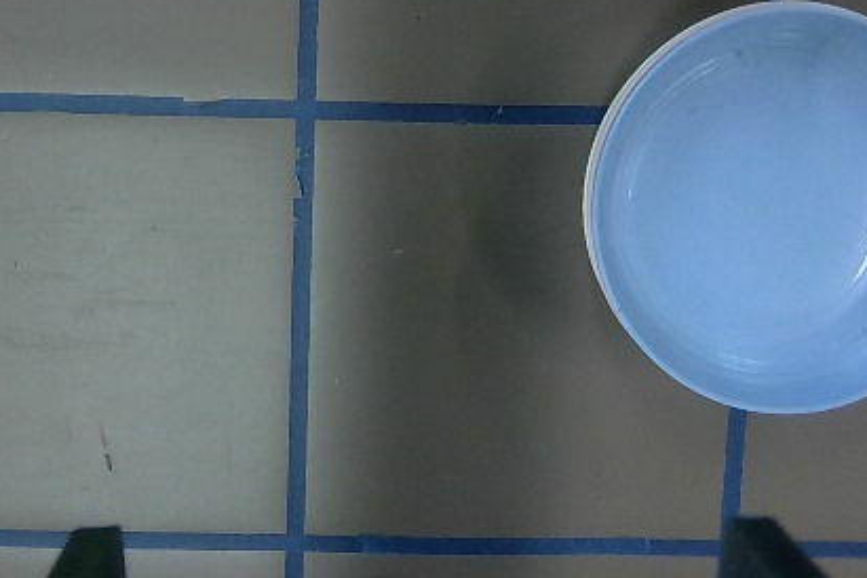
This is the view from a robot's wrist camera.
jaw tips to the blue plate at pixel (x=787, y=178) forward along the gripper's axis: 0.358 metres.
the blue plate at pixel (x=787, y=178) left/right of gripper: Right.
